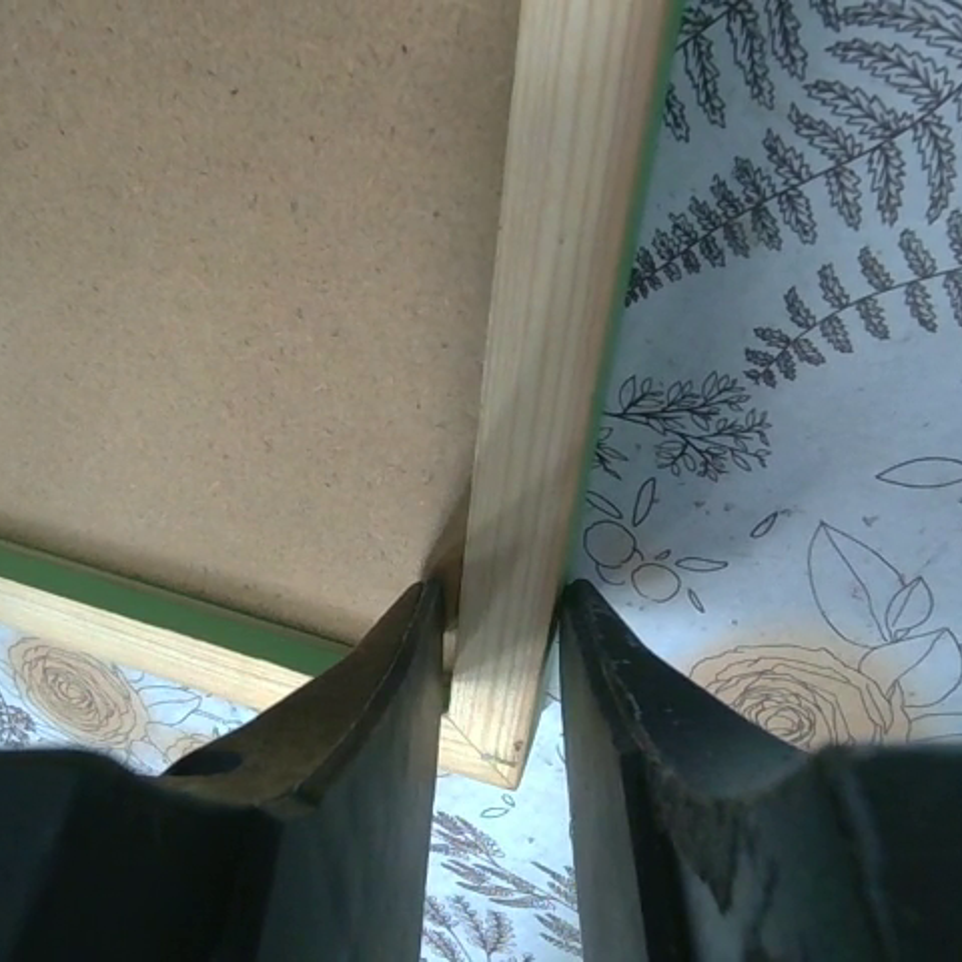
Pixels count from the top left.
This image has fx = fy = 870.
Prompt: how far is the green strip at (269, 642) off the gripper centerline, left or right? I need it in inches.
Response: left 1.7 in

